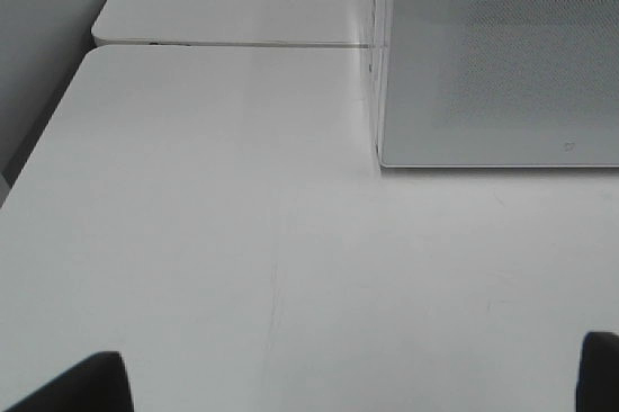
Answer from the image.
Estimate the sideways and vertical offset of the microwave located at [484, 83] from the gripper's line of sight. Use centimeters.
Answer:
right by 11.2 cm, then up by 3.3 cm
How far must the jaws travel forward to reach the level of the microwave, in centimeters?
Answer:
38.5 cm
